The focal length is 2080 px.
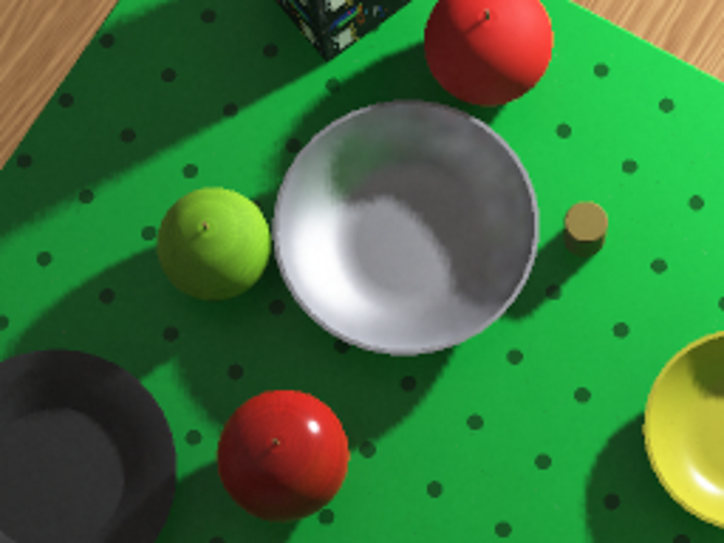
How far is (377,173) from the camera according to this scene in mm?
1326

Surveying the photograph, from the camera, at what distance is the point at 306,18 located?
131.5 centimetres

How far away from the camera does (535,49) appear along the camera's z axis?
1.284m

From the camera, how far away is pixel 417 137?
1319mm

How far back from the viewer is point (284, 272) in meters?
1.278

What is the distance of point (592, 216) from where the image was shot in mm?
1281

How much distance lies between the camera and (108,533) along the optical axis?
4.173 feet
